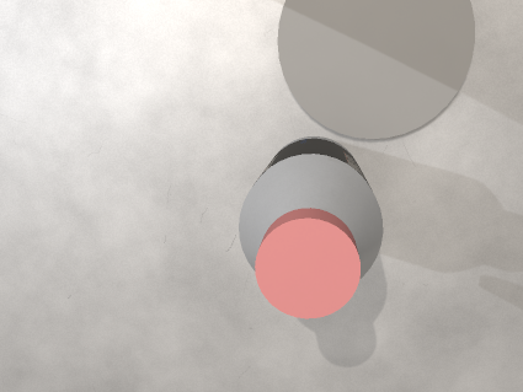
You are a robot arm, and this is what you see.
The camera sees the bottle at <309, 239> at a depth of 14.1 centimetres.
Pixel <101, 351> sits 31.4 centimetres from the camera.
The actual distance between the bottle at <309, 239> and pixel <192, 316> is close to 18.1 centimetres.
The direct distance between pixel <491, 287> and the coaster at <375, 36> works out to 15.3 centimetres.
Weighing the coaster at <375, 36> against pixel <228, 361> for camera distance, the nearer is the coaster at <375, 36>.
